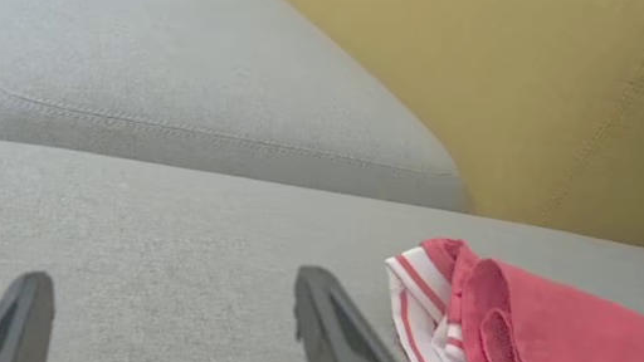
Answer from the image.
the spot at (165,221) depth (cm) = 32.5
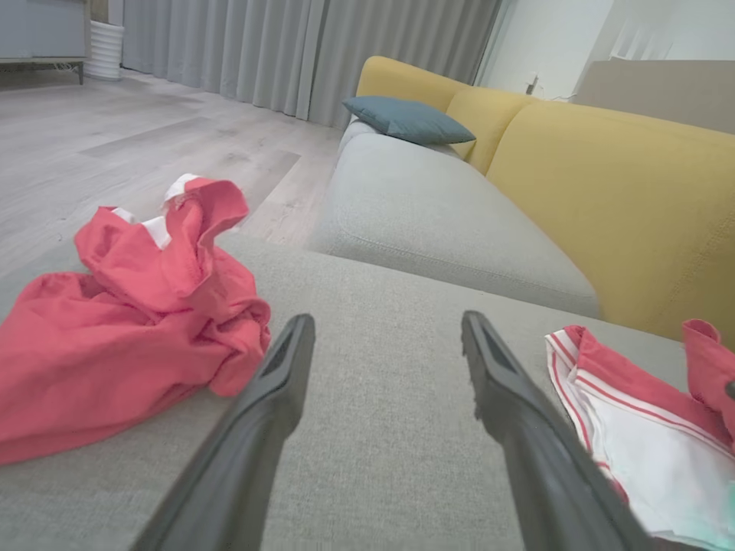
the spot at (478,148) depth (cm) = 175.1
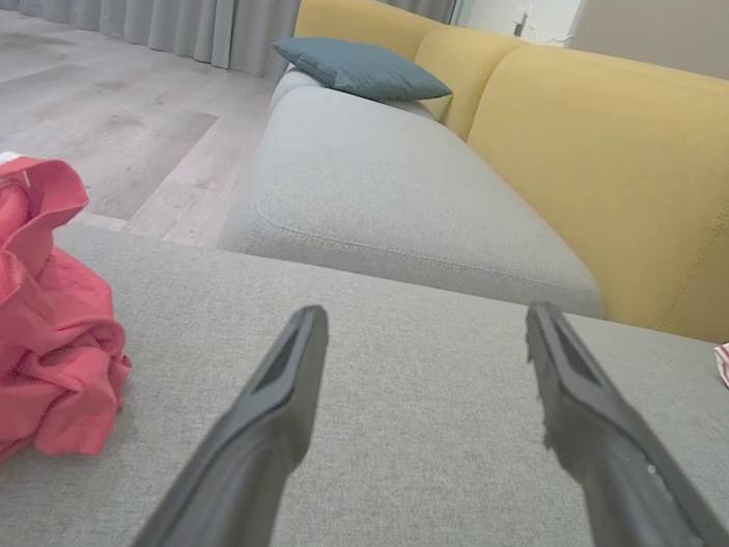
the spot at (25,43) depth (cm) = 261.4
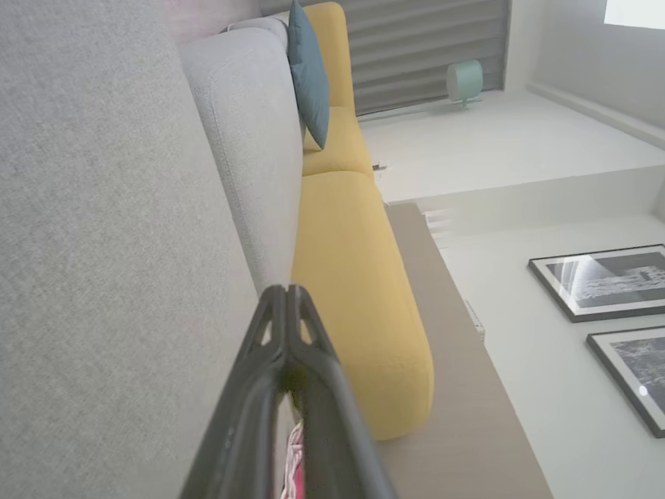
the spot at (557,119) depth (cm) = 285.8
